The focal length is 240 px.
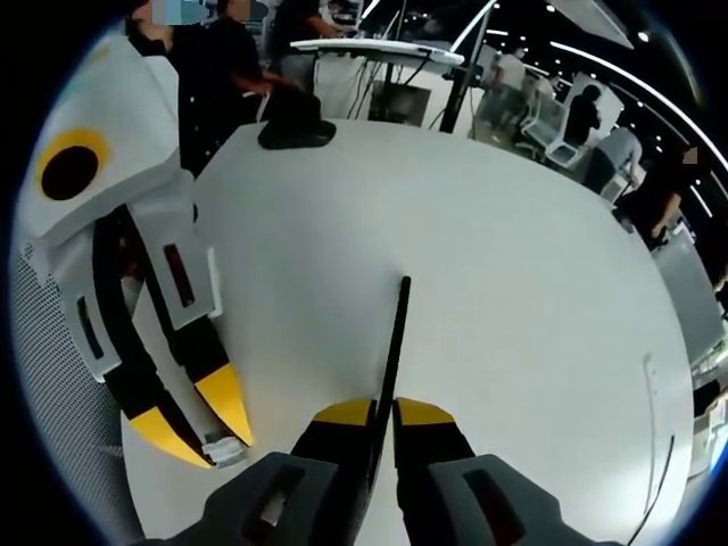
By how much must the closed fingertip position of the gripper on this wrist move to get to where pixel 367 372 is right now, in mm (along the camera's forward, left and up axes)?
(5, 8, 11)

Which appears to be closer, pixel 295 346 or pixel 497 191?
pixel 295 346

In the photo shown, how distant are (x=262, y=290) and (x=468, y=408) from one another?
151 mm

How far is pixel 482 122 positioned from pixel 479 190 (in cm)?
393.6

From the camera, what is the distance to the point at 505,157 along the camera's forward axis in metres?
0.355

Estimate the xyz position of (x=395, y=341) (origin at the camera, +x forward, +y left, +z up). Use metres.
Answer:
(0.132, -0.012, -0.033)

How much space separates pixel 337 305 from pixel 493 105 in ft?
13.595

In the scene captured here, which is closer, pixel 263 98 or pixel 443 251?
pixel 443 251

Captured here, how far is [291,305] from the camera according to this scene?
0.475ft

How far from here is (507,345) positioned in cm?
15.2

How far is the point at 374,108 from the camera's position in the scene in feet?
4.543

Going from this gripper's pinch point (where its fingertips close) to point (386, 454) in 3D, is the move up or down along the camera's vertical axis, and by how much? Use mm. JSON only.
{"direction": "down", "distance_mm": 32}

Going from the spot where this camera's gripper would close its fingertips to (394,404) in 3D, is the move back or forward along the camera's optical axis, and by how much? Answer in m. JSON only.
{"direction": "back", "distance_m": 0.028}

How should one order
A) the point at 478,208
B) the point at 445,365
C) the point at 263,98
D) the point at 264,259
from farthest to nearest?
the point at 263,98 → the point at 478,208 → the point at 264,259 → the point at 445,365

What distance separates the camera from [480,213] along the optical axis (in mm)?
231

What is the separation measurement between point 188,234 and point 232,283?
7.5 centimetres

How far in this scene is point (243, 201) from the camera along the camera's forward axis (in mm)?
189

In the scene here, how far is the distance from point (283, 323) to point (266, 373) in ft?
0.107

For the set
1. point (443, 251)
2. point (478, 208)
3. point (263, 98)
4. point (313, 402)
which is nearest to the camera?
point (313, 402)

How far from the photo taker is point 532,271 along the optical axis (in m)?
0.199

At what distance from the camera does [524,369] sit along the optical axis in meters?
0.143

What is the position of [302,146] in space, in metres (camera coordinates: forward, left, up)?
(0.245, 0.087, 0.163)

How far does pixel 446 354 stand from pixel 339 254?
101 millimetres

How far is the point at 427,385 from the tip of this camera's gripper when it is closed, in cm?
2.7

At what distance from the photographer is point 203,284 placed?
82 mm

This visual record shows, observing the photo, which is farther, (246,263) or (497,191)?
(497,191)

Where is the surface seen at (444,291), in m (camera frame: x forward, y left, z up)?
(0.168, -0.050, -0.007)
